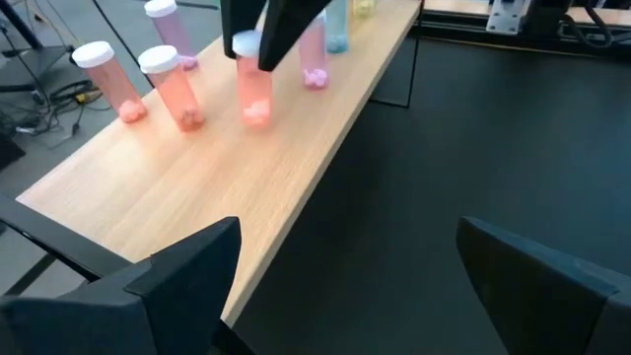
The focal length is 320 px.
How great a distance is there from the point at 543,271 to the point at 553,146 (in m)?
0.410

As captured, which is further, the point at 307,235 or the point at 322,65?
the point at 307,235

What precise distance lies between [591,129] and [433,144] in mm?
199

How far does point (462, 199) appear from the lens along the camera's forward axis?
0.359 m

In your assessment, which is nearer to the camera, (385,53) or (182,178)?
(182,178)

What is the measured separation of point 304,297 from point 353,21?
0.972ft

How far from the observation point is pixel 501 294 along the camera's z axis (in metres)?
0.084

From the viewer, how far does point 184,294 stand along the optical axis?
0.073 metres

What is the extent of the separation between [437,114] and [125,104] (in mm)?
382

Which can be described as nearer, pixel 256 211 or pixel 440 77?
pixel 256 211

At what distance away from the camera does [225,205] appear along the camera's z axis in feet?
0.664

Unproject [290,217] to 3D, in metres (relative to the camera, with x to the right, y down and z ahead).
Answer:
(-0.017, 0.022, 0.194)

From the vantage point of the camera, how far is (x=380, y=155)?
0.416 metres

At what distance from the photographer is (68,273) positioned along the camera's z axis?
1.314 meters

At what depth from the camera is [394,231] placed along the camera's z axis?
0.343 meters

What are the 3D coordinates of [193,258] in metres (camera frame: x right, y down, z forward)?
(-0.030, 0.019, 0.077)

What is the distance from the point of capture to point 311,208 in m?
0.375

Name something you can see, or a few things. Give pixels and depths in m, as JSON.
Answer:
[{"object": "pink medicine bottle", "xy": [254, 94], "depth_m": 0.218}]
